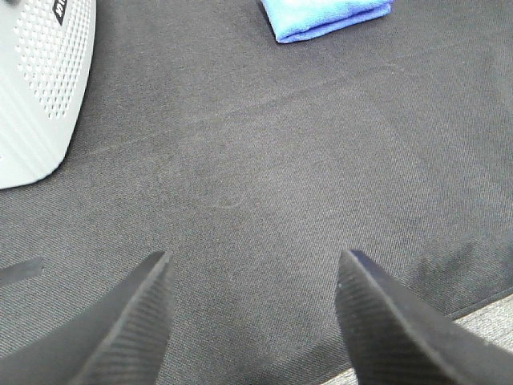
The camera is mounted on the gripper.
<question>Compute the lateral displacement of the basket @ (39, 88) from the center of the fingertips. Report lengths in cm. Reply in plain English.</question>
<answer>Roughly 18.6 centimetres left for the basket @ (39, 88).</answer>
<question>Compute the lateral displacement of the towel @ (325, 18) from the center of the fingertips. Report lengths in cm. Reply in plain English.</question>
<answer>Roughly 9.3 centimetres right for the towel @ (325, 18).</answer>
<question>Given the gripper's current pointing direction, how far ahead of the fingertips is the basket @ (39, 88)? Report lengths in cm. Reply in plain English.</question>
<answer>It's 25.8 centimetres.</answer>
